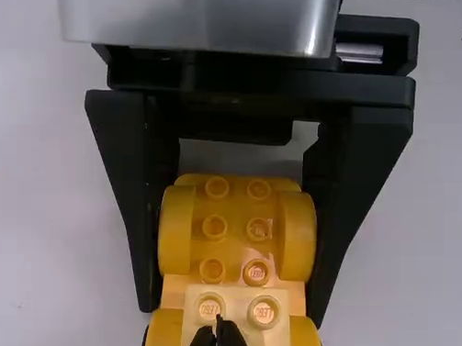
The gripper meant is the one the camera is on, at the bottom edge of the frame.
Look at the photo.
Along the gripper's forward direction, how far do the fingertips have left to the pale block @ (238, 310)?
16 mm.
